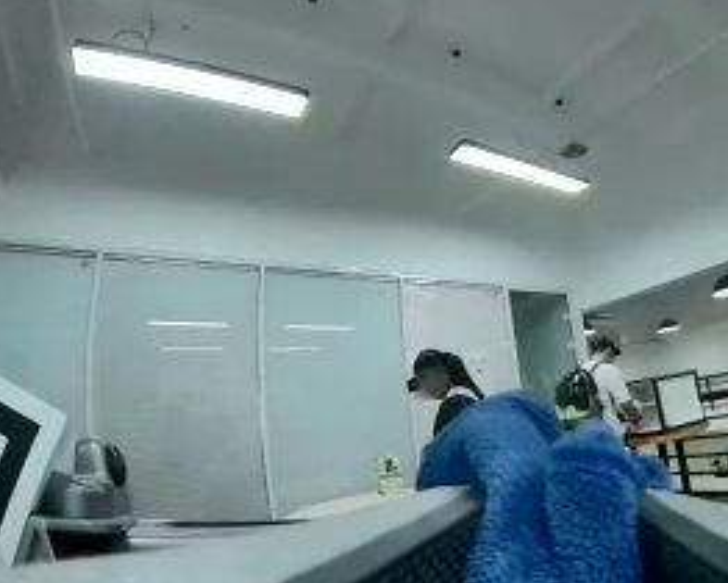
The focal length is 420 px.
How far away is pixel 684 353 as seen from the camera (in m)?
5.407

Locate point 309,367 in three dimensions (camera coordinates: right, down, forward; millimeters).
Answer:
(-401, 546, 3208)

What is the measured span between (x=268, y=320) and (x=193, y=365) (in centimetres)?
58.8

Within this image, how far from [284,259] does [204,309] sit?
678mm

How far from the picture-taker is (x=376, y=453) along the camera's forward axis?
10.328 feet

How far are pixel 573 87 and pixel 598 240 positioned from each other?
74.22 inches

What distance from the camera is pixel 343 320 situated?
338.0 cm

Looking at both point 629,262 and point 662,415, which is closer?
point 662,415

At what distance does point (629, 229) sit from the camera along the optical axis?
375.4 centimetres

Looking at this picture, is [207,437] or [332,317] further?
[332,317]

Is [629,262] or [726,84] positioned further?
[629,262]

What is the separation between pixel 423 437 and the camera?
10.773 feet

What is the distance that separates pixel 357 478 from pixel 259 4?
3.270 meters

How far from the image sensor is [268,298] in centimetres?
325.7

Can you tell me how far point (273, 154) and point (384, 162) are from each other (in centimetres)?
97.2

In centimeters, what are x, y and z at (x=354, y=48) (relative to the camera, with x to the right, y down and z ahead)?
(-16.9, -163.9, 276.8)

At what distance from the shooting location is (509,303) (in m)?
4.323

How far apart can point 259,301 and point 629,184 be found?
3735mm

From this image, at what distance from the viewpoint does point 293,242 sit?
3440mm

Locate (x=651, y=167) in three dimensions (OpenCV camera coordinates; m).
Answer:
(2.837, -1.330, 3.469)

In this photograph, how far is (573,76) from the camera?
289.2 cm
